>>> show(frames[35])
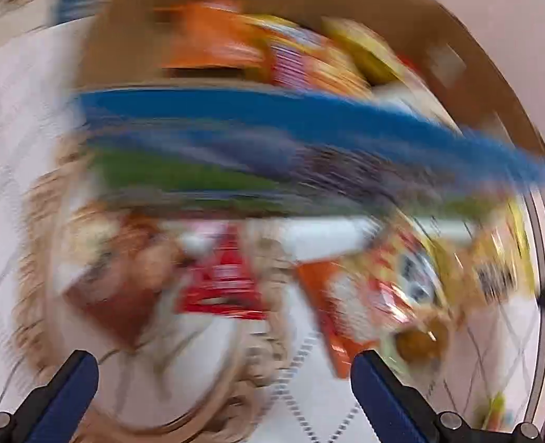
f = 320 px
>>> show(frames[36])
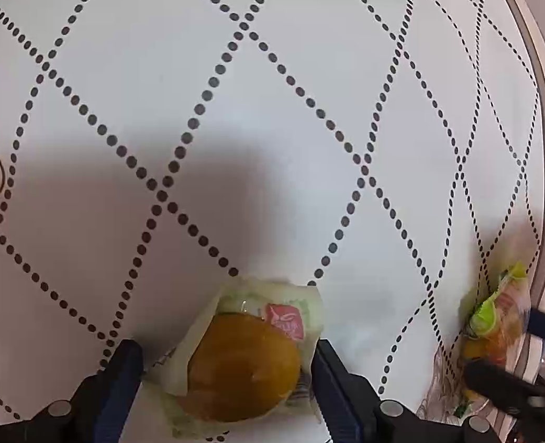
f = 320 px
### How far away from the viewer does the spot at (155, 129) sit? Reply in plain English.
From the lens, the spot at (155, 129) is about 9.5 cm away.

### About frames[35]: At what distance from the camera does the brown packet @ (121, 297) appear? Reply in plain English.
Looking through the camera, the brown packet @ (121, 297) is about 19.7 cm away.

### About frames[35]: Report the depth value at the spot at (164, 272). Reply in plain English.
The camera depth at the spot at (164, 272) is 20.7 cm.

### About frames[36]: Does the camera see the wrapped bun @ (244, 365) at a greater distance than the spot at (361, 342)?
no

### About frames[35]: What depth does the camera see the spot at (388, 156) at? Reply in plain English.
The spot at (388, 156) lies at roughly 16.3 cm from the camera.

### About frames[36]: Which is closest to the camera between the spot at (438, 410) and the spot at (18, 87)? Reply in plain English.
Of the two, the spot at (438, 410) and the spot at (18, 87), the one nearest the camera is the spot at (18, 87).

